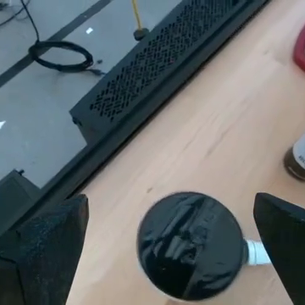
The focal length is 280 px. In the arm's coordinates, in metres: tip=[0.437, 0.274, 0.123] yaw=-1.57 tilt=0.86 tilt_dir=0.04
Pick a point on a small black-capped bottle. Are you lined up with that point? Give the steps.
Small black-capped bottle: at (190, 246)
Spot straight below the gripper: (168, 212)
Offset right in the picture: about 0.009 m
Offset up in the picture: about -0.014 m
Picture right, in the arm's axes = (cos(yaw), sin(yaw)) = (cos(-1.57), sin(-1.57)) = (0.001, -1.000)
Picture up, in the arm's axes = (-sin(yaw), cos(yaw)) = (1.000, 0.001)
Move = offset right * picture right + offset up * picture up = 0.009 * (0.001, -1.000) + (-0.014) * (1.000, 0.001) = (-0.014, -0.009) m
Goal = tip + move = (0.437, 0.274) + (-0.014, -0.009) = (0.423, 0.265) m
Distance to move = sqrt((-0.014)^2 + (-0.009)^2) = 0.017 m
Lined up (within 0.02 m)? 0.017 < 0.02, so yes
